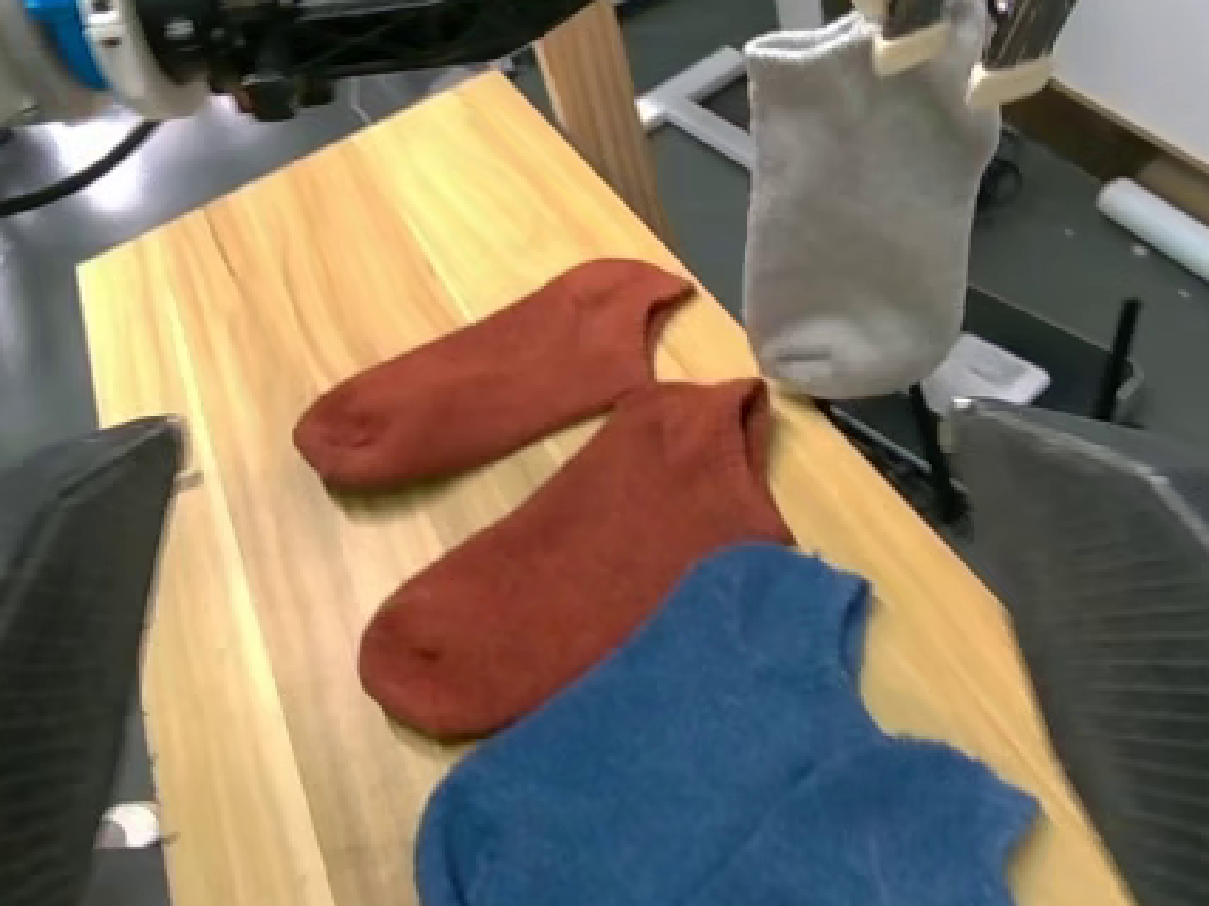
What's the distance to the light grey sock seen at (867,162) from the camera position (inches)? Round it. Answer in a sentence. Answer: The camera is separated from the light grey sock seen at (867,162) by 14 inches.
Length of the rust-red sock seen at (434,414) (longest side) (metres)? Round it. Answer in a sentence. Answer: Taking its longest dimension, the rust-red sock seen at (434,414) measures about 0.19 metres.
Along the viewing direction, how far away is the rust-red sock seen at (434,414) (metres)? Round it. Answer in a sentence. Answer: Looking through the camera, the rust-red sock seen at (434,414) is about 0.49 metres away.
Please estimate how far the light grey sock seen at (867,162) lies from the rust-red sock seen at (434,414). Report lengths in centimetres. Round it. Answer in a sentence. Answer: Taking depth into account, the light grey sock seen at (867,162) and the rust-red sock seen at (434,414) are 22 centimetres apart.
